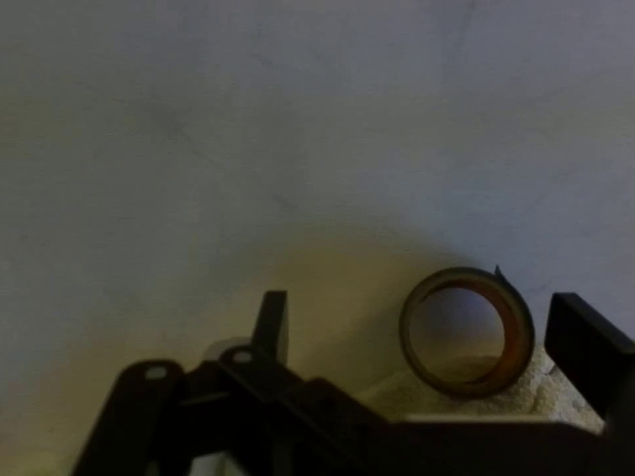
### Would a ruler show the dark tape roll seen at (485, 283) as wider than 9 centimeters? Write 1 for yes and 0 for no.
0

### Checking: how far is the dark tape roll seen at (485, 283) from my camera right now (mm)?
194 millimeters

